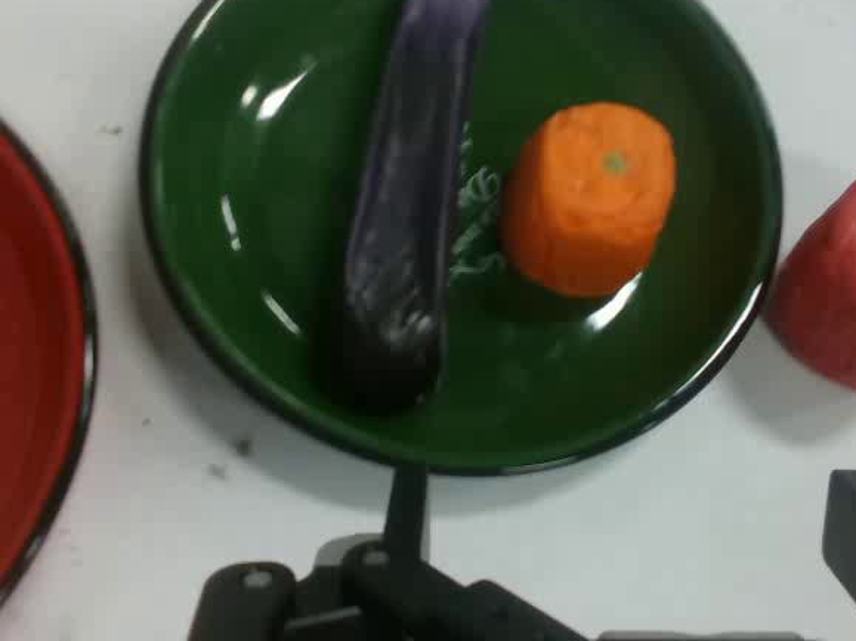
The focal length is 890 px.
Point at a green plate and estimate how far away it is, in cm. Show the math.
Position in the image: (271, 74)
Edge pixels: (147, 226), (779, 226)
Size in pixels = 779 - 147 = 632 px
Physical size ≈ 21.7 cm
Distance = focal length · physical size / size in pixels = 890 · 21.7 / 632 = 30.6 cm
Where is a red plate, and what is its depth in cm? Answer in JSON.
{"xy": [48, 315], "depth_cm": 29.4}
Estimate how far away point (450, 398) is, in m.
0.316
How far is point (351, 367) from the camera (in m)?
0.290
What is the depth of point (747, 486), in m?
0.324
